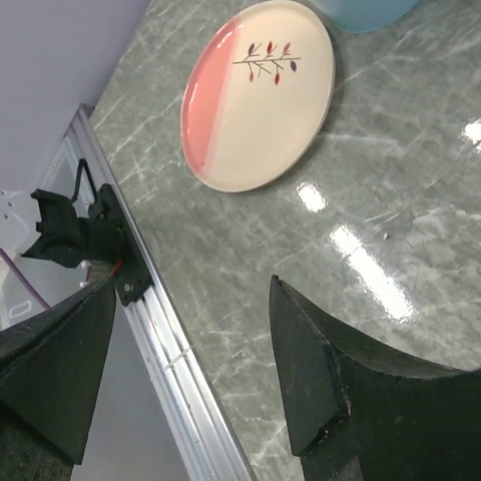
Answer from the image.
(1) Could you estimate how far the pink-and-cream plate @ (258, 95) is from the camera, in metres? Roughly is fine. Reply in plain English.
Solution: It's 0.43 metres away.
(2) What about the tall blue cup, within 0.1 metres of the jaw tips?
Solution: no
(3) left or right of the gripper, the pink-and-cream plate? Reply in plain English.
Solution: Right, judging by the image.
